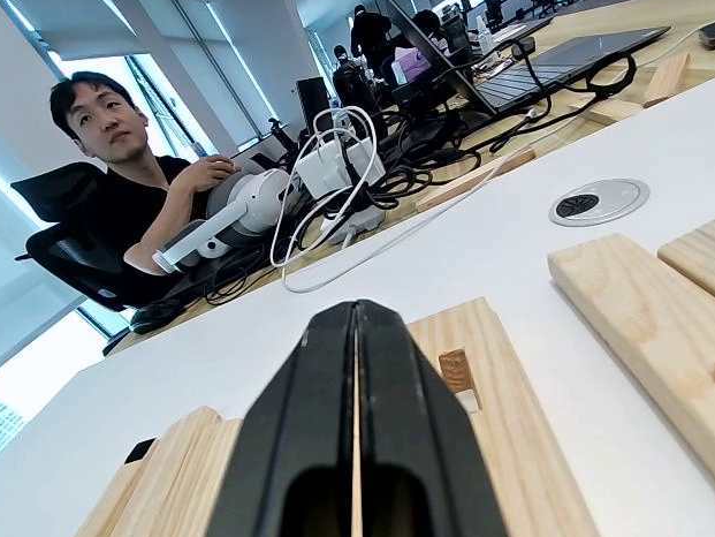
Where along the depth axis is pixel (x=621, y=504), counting from the camera?
A) 4 inches
B) 1 inch
C) 3 inches
D) 2 inches
Answer: A
What's the as-the-crow-flies distance from pixel (x=355, y=93) to pixel (x=478, y=282)?
A) 36 inches
B) 103 inches
C) 60 inches
Answer: A
Distance, pixel (x=66, y=471) to pixel (x=661, y=497)?
A) 12 inches
B) 9 inches
C) 17 inches
D) 25 inches
Answer: C
pixel (x=699, y=23) further from lens than pixel (x=355, y=93)
A) No
B) Yes
Answer: A
Less than 5.7 inches between the lens and pixel (x=66, y=471)?
A) No
B) Yes
Answer: A
How far would I have to move to get from pixel (x=557, y=430) to pixel (x=699, y=23) in a straight line?
A) 48 inches
B) 25 inches
C) 93 inches
D) 182 inches
Answer: B
Range to pixel (x=557, y=430)?
A) 2 inches
B) 4 inches
C) 5 inches
Answer: C
